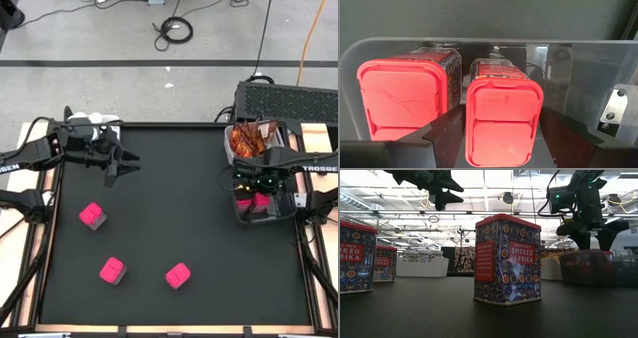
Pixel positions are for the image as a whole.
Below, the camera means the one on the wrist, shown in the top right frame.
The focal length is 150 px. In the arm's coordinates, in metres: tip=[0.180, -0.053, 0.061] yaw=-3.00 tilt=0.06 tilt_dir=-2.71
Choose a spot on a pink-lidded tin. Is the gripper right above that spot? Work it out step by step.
Pink-lidded tin: at (502, 122)
Spot straight below the gripper: (504, 110)
Error right in the picture ≈ -0.004 m
Error up in the picture ≈ 0.002 m
Picture right, in the arm's axes = (cos(yaw), sin(yaw)) = (cos(-3.00), sin(-3.00)) = (-0.990, -0.141)
Picture up, in the arm's axes = (-sin(yaw), cos(yaw)) = (0.141, -0.990)
Move = error right * picture right + error up * picture up = -0.004 * (-0.990, -0.141) + 0.002 * (0.141, -0.990) = (0.004, -0.001) m
Goal = tip + move = (0.180, -0.053) + (0.004, -0.001) = (0.184, -0.054) m
Length of the move = sqrt(0.004^2 + (-0.001)^2) = 0.004 m
Lined up (within 0.02 m)? 0.004 < 0.02, so yes
